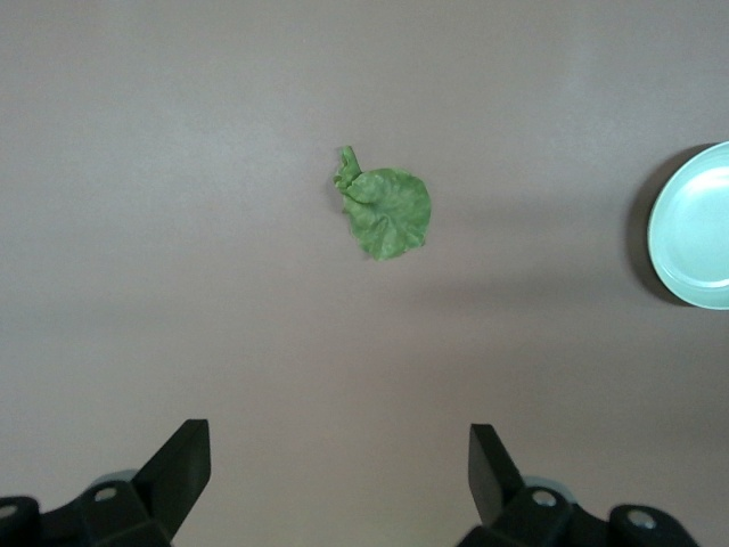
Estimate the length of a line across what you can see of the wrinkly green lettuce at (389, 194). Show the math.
Real size ≈ 9.8 cm
Edges: (345, 212), (422, 181)
Size in pixels = √((422 − 345)² + (212 − 181)²) = 83 px
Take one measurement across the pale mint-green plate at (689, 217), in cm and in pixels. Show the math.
Real size ≈ 16.8 cm
Edges: (688, 161), (688, 302)
Size in pixels = 302 − 161 = 141 px
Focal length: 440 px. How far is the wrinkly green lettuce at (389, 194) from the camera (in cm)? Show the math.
Distance = focal length × real size ÷ size in pixels = 440 × 9.8 ÷ 83 = 52.0 cm
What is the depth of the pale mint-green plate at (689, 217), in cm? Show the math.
Distance = focal length × real size ÷ size in pixels = 440 × 16.8 ÷ 141 = 52.4 cm
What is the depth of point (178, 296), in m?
0.556
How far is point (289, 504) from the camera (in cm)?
61.8
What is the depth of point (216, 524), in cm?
62.6
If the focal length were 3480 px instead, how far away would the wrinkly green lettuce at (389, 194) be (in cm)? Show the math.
Distance = focal length × real size ÷ size in pixels = 3480 × 9.8 ÷ 83 = 410.9 cm
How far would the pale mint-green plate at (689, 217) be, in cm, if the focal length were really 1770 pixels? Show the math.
Distance = focal length × real size ÷ size in pixels = 1770 × 16.8 ÷ 141 = 210.9 cm
